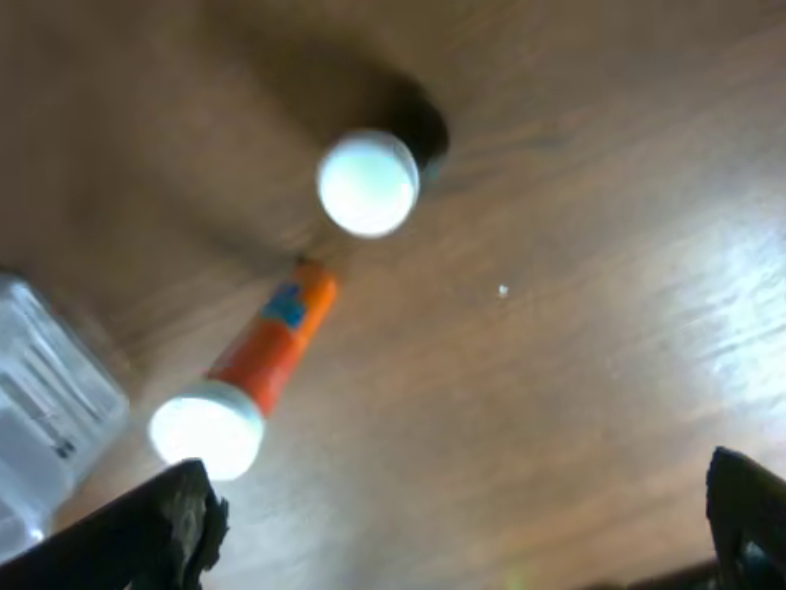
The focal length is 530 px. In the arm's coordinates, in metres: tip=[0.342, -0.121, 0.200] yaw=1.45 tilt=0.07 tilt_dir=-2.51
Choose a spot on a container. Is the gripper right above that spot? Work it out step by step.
Container: pixel (23, 403)
Spot straight below the gripper: (460, 220)
Gap right in the image ~ -0.217 m
Gap up in the image ~ -0.082 m
Image right, in the arm's axes = (cos(yaw), sin(yaw)) = (cos(1.45), sin(1.45)) = (0.121, 0.993)
Image up, in the arm's axes = (-sin(yaw), cos(yaw)) = (-0.993, 0.121)
Move = gap right * image right + gap up * image up = -0.217 * (0.121, 0.993) + (-0.082) * (-0.993, 0.121) = (0.055, -0.225) m
Target = tip + move = (0.342, -0.121) + (0.055, -0.225) = (0.397, -0.346) m
Distance to move = sqrt(0.055**2 + (-0.225)**2) = 0.232 m
Lined up (within 0.02 m)? 0.232 >= 0.02, so no
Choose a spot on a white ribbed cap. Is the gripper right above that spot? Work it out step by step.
White ribbed cap: pixel (369, 169)
Spot straight below the gripper: (460, 220)
Gap right in the image ~ -0.025 m
Gap up in the image ~ 0.043 m
Image right, in the arm's axes = (cos(yaw), sin(yaw)) = (cos(1.45), sin(1.45)) = (0.121, 0.993)
Image up, in the arm's axes = (-sin(yaw), cos(yaw)) = (-0.993, 0.121)
Move = gap right * image right + gap up * image up = -0.025 * (0.121, 0.993) + 0.043 * (-0.993, 0.121) = (-0.046, -0.020) m
Target = tip + move = (0.342, -0.121) + (-0.046, -0.020) = (0.296, -0.141) m
Distance to move = sqrt((-0.046)**2 + (-0.020)**2) = 0.050 m
Lined up (within 0.02 m)? 0.050 >= 0.02, so no
